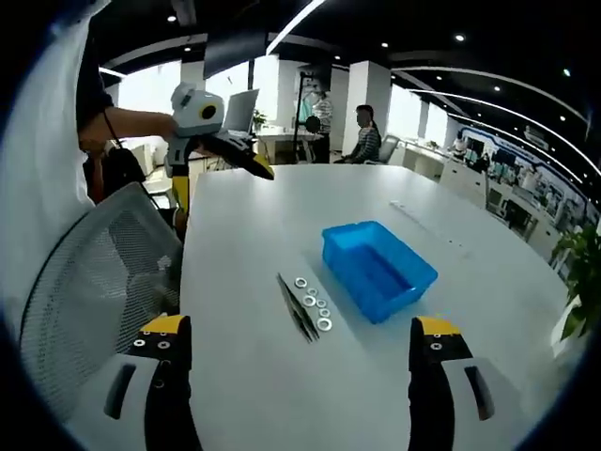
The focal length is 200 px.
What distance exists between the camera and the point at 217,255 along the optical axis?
330 mm

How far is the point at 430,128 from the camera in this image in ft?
14.446

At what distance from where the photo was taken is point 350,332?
0.224 metres

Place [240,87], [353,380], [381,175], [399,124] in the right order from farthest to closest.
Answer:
[399,124] → [240,87] → [381,175] → [353,380]

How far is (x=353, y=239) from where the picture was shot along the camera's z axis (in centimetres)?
35.8

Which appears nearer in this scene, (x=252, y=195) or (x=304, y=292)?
(x=304, y=292)

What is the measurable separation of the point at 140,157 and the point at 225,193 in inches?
149.69

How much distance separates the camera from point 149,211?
10.63 inches

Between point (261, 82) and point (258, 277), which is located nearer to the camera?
point (258, 277)

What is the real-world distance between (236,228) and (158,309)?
23.5cm

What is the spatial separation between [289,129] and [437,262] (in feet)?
8.649

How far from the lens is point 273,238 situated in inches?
15.22

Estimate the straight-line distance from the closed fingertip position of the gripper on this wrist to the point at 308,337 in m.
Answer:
0.112

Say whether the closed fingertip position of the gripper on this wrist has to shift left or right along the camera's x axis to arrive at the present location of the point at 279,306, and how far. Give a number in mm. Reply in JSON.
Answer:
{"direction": "left", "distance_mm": 35}

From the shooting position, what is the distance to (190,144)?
0.813 feet

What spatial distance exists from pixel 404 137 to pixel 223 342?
5.559 meters

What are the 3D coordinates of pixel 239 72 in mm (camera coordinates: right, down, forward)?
(-1259, -3186, 2926)

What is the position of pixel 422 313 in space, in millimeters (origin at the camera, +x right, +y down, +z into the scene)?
(182, 126, 243)

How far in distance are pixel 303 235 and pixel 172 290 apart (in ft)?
0.892

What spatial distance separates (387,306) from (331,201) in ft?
1.272

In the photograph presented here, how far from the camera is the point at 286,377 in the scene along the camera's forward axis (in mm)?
169

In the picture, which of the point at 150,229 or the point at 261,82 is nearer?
the point at 150,229

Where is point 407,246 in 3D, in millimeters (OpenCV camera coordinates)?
(176, 27, 300)

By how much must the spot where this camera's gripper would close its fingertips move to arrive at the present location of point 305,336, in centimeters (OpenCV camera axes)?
(0.0, 6.7, 9.0)

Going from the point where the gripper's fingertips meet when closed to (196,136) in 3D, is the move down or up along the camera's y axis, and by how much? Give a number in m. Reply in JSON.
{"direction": "up", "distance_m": 0.206}

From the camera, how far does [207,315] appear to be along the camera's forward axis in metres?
0.225

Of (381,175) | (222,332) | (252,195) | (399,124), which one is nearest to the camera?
(222,332)
